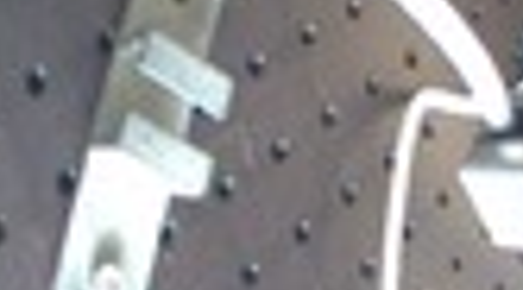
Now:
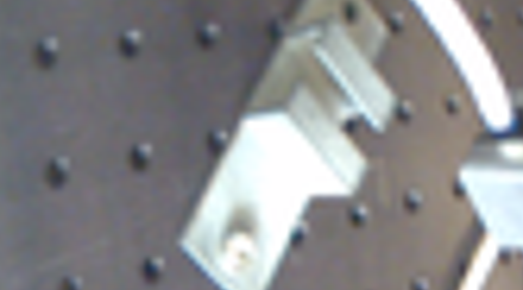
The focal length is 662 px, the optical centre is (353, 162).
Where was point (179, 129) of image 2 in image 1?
[28, 185]
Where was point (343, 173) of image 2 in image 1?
[190, 181]
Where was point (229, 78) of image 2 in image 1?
[68, 113]
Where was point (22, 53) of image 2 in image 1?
out of view
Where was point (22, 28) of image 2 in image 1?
out of view
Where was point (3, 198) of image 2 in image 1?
out of view
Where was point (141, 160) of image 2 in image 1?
out of view
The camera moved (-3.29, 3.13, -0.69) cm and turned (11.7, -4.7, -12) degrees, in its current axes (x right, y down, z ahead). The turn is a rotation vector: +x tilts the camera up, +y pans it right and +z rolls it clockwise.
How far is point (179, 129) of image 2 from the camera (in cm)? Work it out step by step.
In image 1: (28, 185)
Lens distortion: too large to triangulate
Estimated depth ≈ 19.3 cm
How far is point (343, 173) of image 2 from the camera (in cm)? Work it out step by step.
In image 1: (190, 181)
Lens distortion: small
Without the rotation = (190, 181) rotated by (-11.7, 4.7, 12) degrees = (229, 287)
Disparity in x = 229 - 343 = -114 px
Pixels from centre = 229 - 353 = -124 px
Depth = (focal length * move right - pixels from centre * move ahead) / disparity = (662 * (-3.29) - (-124) * (-0.69)) / (-114) = (-2177.98 - 85.56) / (-114) = -2263.54 / (-114) = 19.9 cm
